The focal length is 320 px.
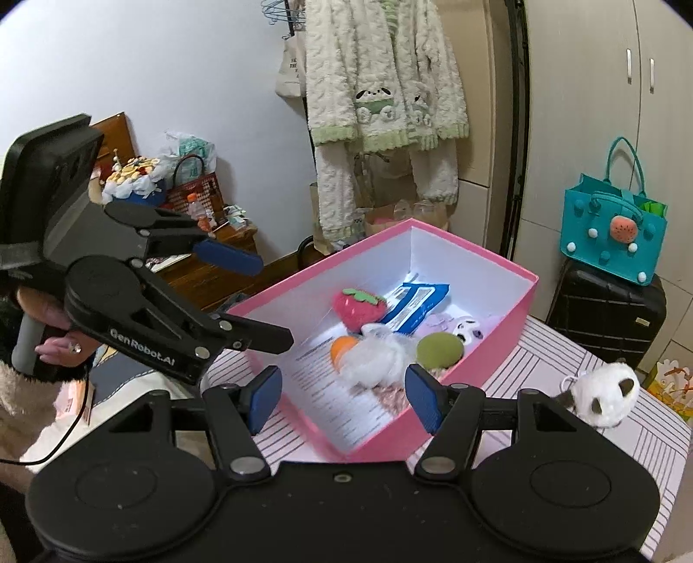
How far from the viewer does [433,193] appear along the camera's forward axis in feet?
3.884

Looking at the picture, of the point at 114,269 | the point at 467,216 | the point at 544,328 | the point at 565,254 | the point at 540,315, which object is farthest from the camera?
the point at 467,216

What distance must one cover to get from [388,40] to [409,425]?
0.981m

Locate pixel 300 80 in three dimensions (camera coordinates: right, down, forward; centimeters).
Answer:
(-16.4, -88.4, 107.5)

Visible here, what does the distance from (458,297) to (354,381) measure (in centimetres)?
20.3

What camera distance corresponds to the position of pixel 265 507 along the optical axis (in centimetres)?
4.5

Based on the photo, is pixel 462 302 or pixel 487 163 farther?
pixel 487 163

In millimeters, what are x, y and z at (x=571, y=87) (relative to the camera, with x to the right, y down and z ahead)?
(651, -603, 583)

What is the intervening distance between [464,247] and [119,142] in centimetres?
124.5

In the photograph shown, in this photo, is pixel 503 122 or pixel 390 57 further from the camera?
pixel 503 122

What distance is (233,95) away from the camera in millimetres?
1118

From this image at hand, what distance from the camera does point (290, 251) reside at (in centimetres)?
169.9

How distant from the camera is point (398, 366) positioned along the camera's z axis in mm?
308

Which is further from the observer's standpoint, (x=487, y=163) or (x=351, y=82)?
(x=487, y=163)

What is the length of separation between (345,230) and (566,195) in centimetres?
69.4

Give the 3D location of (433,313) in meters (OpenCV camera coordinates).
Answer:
(0.121, 0.018, 0.412)

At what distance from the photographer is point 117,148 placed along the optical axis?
905 mm

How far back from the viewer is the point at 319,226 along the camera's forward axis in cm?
151.2

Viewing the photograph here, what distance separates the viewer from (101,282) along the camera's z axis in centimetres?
12.5

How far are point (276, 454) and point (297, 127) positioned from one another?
4.773 feet

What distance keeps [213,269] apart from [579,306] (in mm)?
1178

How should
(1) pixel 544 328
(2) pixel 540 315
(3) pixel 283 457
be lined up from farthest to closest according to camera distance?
(2) pixel 540 315, (1) pixel 544 328, (3) pixel 283 457

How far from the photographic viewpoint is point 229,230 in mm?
1080
